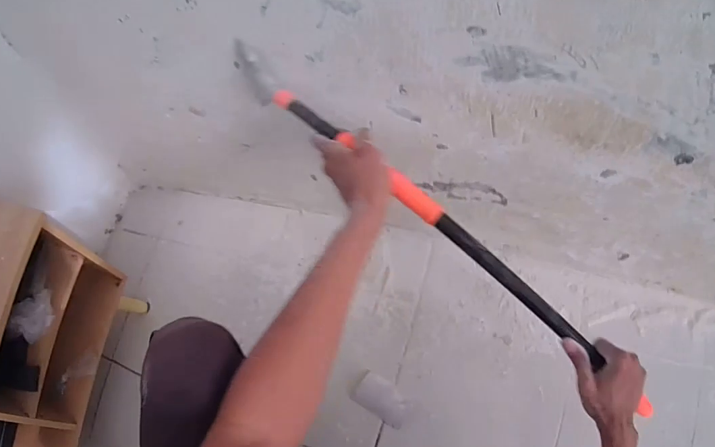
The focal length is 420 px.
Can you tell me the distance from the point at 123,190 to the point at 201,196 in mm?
245

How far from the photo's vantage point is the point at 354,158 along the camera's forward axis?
0.457 metres

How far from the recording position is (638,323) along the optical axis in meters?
0.627

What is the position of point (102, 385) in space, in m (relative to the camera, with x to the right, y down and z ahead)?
(-0.569, 0.338, 0.737)

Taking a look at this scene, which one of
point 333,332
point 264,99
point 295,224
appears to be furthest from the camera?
point 295,224

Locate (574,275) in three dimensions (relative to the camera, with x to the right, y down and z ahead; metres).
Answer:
(0.411, 0.091, 0.707)

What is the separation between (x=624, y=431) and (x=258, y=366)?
0.423 m

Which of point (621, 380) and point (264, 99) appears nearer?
point (621, 380)

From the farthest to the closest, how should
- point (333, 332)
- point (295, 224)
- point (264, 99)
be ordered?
point (295, 224) → point (264, 99) → point (333, 332)

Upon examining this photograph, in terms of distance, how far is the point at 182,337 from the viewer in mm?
362

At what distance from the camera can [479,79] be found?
422 mm

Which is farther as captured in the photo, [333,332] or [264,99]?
[264,99]

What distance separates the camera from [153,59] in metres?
0.543

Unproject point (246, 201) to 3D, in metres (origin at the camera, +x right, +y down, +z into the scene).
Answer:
(-0.240, -0.050, 0.884)

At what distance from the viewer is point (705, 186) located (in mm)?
395

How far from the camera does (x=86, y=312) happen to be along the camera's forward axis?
628mm

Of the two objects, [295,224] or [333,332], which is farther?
[295,224]

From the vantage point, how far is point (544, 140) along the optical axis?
467 millimetres

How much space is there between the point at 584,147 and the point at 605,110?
2.70 inches

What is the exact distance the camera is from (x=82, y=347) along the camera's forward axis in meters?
0.622

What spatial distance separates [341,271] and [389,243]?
386 mm

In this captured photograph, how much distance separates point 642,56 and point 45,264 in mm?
868

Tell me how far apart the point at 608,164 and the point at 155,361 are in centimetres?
56.3
